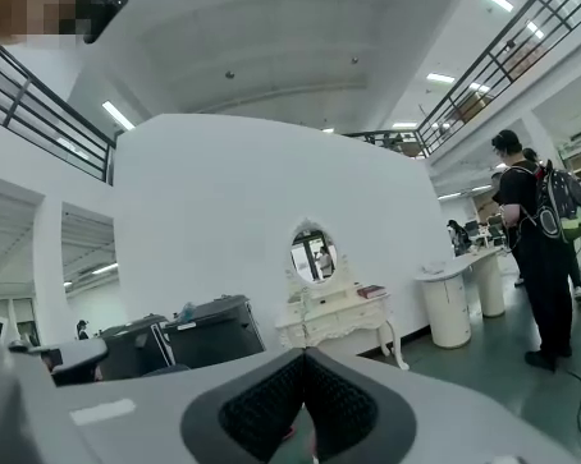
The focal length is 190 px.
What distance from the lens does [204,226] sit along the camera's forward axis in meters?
1.927

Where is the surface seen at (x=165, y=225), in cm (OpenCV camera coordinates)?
(-135.2, -9.7, 194.2)

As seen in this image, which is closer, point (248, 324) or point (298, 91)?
point (248, 324)

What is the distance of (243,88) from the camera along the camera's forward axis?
4524 mm

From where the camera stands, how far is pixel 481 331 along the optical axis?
4.017 ft

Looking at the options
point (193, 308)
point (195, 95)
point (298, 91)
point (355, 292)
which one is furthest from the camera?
point (298, 91)

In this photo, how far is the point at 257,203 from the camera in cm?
197.0

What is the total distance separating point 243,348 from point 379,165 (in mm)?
2250

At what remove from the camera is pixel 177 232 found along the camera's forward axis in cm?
192.2

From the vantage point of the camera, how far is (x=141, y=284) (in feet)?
5.958

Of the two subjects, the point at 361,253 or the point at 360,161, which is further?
the point at 360,161

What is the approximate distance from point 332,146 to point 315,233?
3.424 ft

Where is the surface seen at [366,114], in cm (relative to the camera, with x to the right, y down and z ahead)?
(230.2, -377.6, 545.4)

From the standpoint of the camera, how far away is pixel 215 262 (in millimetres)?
1848

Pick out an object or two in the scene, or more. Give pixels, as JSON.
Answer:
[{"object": "oval mirror", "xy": [312, 257]}]

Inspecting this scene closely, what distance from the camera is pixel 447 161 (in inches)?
128.34

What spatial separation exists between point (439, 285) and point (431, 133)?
13.277ft

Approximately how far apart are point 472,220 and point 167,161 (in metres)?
7.549
